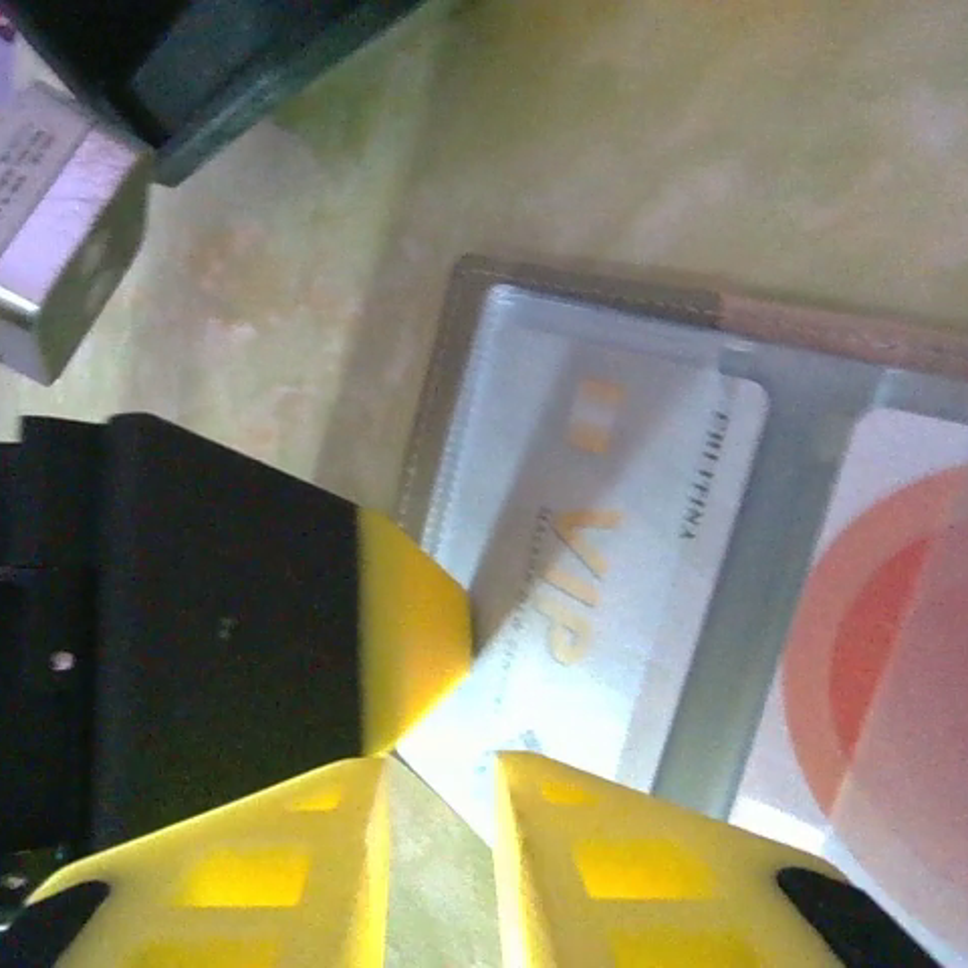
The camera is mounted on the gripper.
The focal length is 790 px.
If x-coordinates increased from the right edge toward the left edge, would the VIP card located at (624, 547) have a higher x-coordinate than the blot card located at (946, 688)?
Yes.
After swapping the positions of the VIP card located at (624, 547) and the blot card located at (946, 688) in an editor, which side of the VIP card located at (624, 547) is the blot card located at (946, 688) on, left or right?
Left.
